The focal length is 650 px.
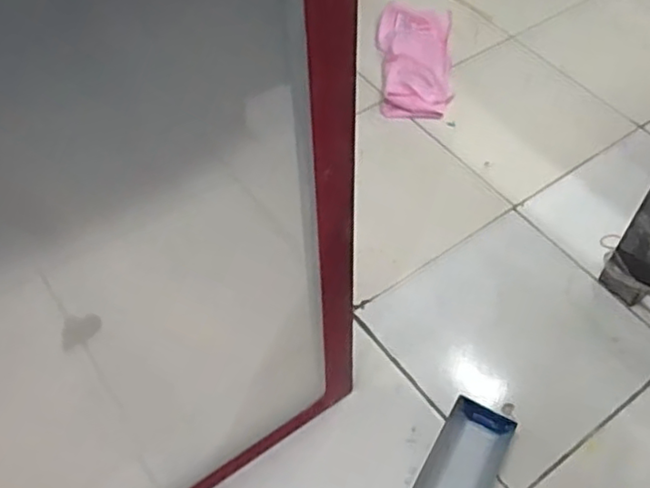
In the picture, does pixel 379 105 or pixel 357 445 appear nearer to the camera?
pixel 357 445

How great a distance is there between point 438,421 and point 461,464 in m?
0.059

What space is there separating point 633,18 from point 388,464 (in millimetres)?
945

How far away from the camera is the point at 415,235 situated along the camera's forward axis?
0.895 metres

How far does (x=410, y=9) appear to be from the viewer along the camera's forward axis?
3.859ft

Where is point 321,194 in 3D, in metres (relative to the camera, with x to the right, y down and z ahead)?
(-0.002, -0.036, 0.473)

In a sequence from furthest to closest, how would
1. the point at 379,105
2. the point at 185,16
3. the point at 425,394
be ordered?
the point at 379,105
the point at 185,16
the point at 425,394

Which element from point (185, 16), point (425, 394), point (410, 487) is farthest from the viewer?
point (185, 16)

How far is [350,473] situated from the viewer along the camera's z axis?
709 millimetres

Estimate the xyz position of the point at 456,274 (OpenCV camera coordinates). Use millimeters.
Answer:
(179, 42, 871)

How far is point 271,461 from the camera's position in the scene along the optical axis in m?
0.716

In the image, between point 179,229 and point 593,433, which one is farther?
point 179,229

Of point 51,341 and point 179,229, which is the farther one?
point 179,229

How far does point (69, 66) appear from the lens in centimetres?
82.2

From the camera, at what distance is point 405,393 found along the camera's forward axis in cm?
76.8

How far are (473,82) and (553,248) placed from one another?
344 millimetres

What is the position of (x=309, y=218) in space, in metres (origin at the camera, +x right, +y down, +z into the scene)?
(-0.011, -0.019, 0.499)

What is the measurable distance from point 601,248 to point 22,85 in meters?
0.770

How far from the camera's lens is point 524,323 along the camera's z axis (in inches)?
32.67

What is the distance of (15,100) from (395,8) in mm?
667

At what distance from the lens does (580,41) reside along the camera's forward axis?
115.2 centimetres

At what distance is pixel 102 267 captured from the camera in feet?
2.921

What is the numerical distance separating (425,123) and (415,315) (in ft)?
1.136
